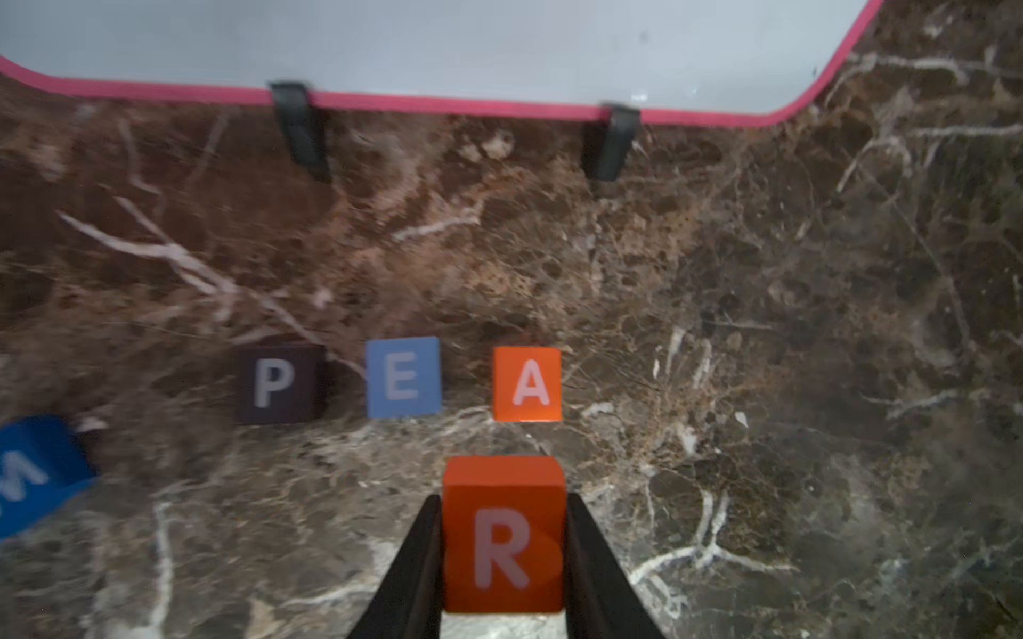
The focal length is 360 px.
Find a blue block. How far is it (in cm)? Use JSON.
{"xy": [403, 362], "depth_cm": 15.0}
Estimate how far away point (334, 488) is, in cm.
15.5
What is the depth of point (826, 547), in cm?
17.6
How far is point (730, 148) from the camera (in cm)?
19.9
